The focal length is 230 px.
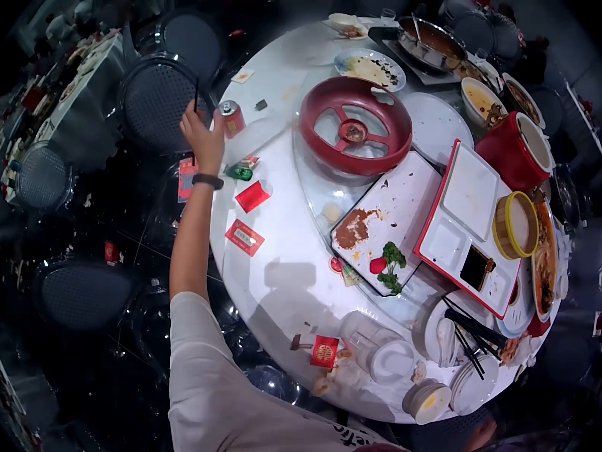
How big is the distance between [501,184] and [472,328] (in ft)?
1.29

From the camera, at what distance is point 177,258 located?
0.34 m

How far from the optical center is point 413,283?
537 mm

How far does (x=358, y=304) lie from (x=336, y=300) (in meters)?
0.05

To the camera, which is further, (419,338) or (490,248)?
(419,338)

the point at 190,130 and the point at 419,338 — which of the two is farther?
the point at 419,338

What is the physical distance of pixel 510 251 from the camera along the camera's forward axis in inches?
15.80

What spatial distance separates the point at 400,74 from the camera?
0.62m

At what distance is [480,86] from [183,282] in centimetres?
112.1

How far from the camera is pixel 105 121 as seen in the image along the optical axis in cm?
106.2

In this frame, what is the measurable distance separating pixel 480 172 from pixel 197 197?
0.64 m

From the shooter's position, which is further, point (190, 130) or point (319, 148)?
point (319, 148)

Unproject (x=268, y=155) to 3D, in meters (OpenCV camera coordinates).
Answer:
(-0.087, -0.186, 0.587)

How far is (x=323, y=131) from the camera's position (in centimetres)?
61.0

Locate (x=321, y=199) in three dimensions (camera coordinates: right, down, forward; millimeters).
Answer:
(50, -66, 567)

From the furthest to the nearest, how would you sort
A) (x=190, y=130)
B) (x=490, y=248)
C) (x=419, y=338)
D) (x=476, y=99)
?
(x=476, y=99)
(x=419, y=338)
(x=490, y=248)
(x=190, y=130)

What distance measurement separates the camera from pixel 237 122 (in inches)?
21.20

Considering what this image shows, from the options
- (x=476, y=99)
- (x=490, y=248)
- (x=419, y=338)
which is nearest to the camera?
(x=490, y=248)

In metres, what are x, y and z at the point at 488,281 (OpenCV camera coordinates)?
(0.445, 0.127, 0.399)

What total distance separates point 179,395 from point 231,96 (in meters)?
0.78

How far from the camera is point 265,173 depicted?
58.3 cm

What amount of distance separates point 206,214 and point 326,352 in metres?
0.40

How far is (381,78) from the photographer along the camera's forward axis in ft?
2.04
